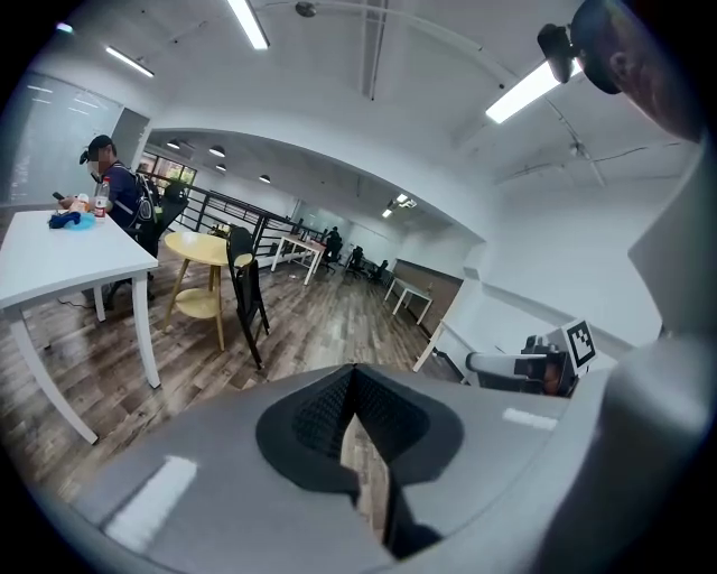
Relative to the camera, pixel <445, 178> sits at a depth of 2.21 metres.
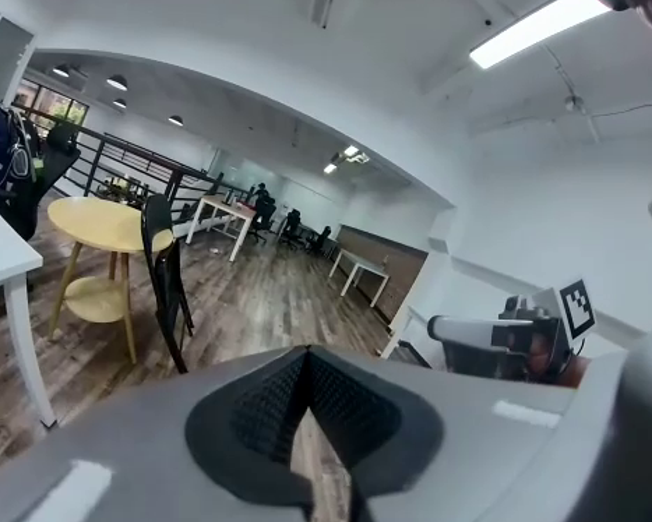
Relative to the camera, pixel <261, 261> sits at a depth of 3.66 metres.
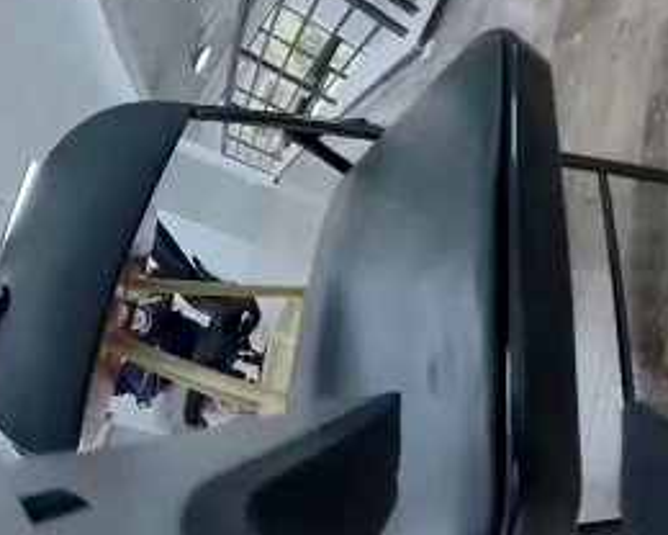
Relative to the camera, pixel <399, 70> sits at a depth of 2.05 metres.
